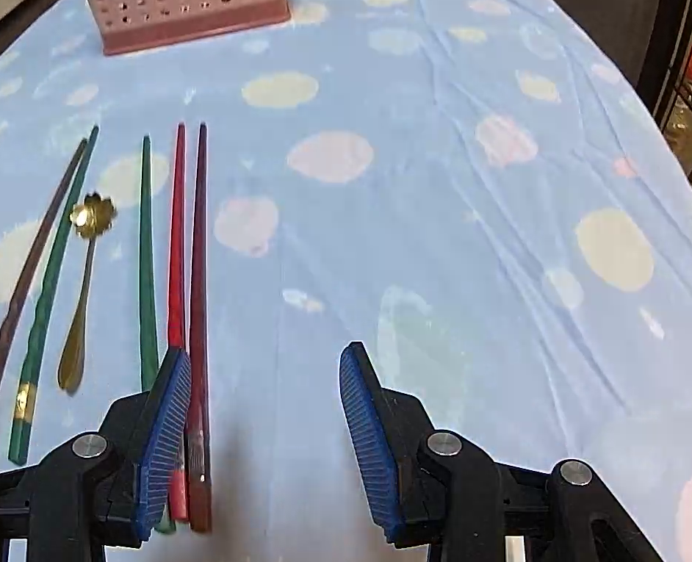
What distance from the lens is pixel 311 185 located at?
0.241m

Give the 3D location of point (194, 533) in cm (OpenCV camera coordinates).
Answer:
(-5.1, 9.5, 14.3)

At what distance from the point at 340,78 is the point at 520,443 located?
25.8 cm

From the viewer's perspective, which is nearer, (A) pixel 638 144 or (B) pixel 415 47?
(A) pixel 638 144

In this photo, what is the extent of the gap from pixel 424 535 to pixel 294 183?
0.202 metres

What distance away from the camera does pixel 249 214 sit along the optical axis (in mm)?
231

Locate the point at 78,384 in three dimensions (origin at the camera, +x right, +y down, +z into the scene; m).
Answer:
(-0.118, 0.049, 0.176)

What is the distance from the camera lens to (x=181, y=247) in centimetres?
21.9

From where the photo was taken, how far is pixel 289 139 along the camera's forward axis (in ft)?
0.867

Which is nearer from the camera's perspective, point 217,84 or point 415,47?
point 217,84

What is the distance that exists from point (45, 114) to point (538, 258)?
376 millimetres

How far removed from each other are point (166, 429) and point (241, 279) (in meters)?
0.125

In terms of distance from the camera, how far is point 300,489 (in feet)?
0.511

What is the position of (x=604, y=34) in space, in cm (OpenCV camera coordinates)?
(65.1, -55.4, 84.5)

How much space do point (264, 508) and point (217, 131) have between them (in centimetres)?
22.2

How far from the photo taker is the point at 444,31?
1.134 ft

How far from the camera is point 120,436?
0.079 metres

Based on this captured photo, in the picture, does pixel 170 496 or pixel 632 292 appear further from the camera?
pixel 632 292

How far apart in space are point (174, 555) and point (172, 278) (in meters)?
0.128

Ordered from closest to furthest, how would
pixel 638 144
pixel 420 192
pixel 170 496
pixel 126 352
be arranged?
pixel 170 496, pixel 126 352, pixel 420 192, pixel 638 144

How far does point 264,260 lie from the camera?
214 millimetres

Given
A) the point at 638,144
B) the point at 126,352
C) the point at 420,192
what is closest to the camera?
the point at 126,352

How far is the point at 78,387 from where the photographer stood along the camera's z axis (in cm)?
17.5
